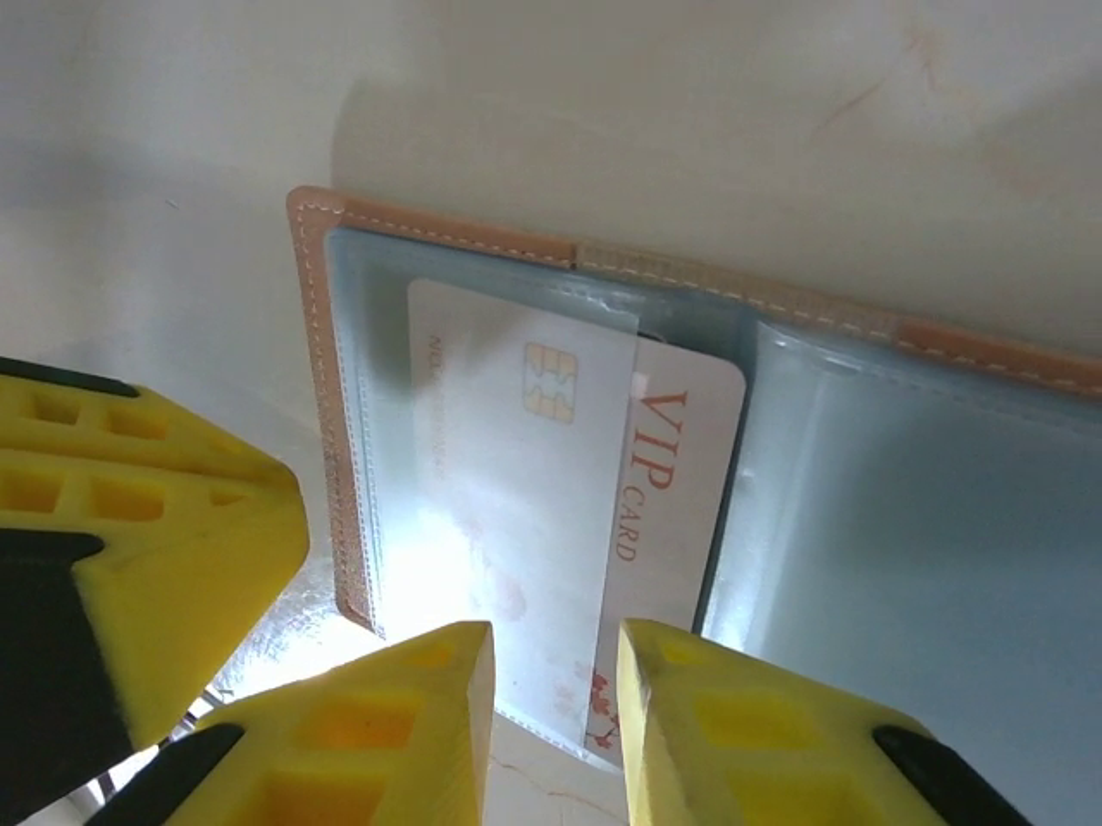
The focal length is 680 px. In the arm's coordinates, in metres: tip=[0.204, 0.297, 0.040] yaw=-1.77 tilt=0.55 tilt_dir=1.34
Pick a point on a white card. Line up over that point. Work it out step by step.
White card: at (517, 499)
Going straight down, the gripper lands at: (615, 583)
Error right in the picture ≈ -0.019 m
Error up in the picture ≈ 0.009 m
Picture right, in the arm's axes = (cos(yaw), sin(yaw)) = (cos(-1.77), sin(-1.77)) = (-0.198, -0.980)
Picture up, in the arm's axes = (-sin(yaw), cos(yaw)) = (0.980, -0.198)
Move = error right · picture right + error up · picture up = -0.019 · (-0.198, -0.980) + 0.009 · (0.980, -0.198) = (0.013, 0.017) m
Target = tip + move = (0.204, 0.297) + (0.013, 0.017) = (0.217, 0.314) m
Length of the move = √(0.013² + 0.017²) = 0.021 m
Lined up before moving (within 0.02 m)? 0.021 ≥ 0.02, so no
